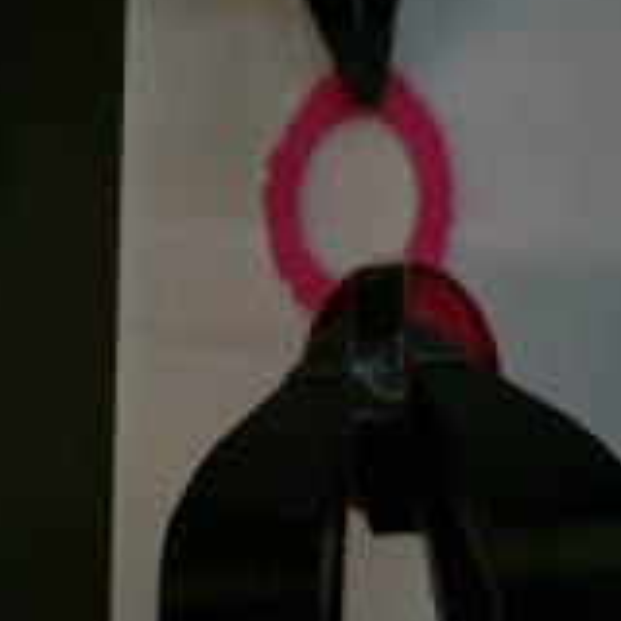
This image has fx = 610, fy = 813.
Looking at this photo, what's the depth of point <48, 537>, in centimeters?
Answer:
28.6 cm
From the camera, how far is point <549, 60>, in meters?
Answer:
0.240 m
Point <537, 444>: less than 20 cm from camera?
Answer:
Yes
